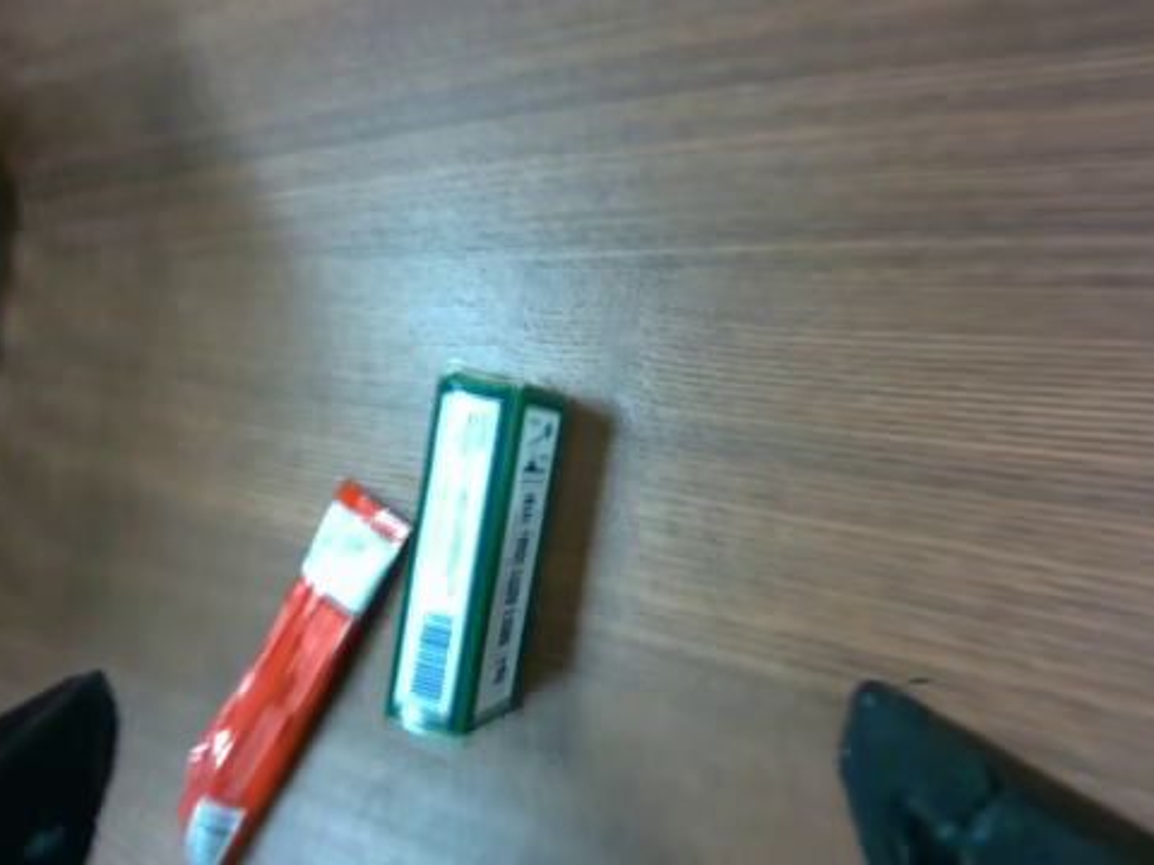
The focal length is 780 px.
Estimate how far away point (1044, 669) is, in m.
0.17
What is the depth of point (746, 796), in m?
0.19
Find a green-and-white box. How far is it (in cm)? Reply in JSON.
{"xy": [498, 419], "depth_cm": 19.7}
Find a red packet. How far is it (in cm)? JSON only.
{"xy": [241, 755], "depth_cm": 25.4}
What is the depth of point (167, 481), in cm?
30.6
